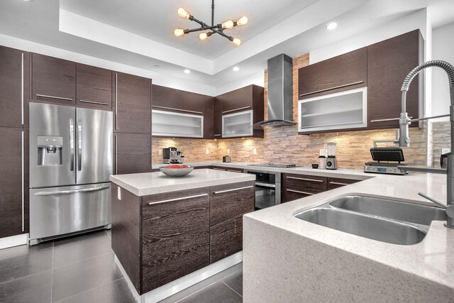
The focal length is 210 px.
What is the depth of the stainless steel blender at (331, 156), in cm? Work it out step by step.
Edge pixels: (331, 142), (331, 169)
True size: about 37.7 cm
Size in the image = 169 - 142 = 27 px
Distance from the camera = focal length * true size / size in the image = 210 * 37.7 / 27 = 293.2 cm
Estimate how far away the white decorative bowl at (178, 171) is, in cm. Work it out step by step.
Edge pixels: (160, 170), (192, 169)
True size: about 30.5 cm
Size in the image = sqrt((192 - 160)^2 + (170 - 169)^2) = 32 px
Distance from the camera = focal length * true size / size in the image = 210 * 30.5 / 32 = 200.2 cm
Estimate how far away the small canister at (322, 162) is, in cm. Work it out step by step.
Edge pixels: (322, 155), (322, 169)
True size: about 19.9 cm
Size in the image = 169 - 155 = 14 px
Distance from the camera = focal length * true size / size in the image = 210 * 19.9 / 14 = 298.5 cm
